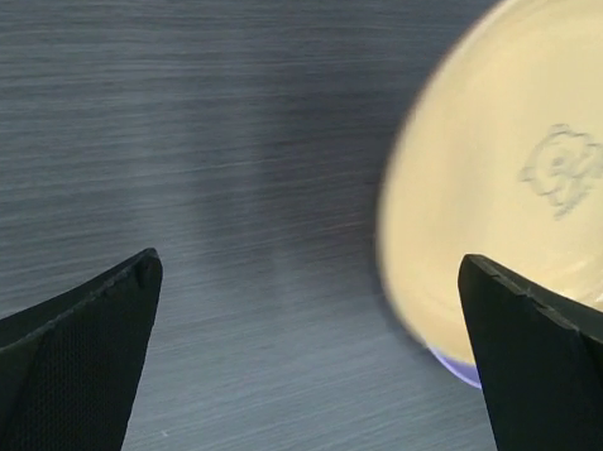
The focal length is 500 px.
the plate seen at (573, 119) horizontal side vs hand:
right
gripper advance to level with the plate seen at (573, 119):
3.3 in
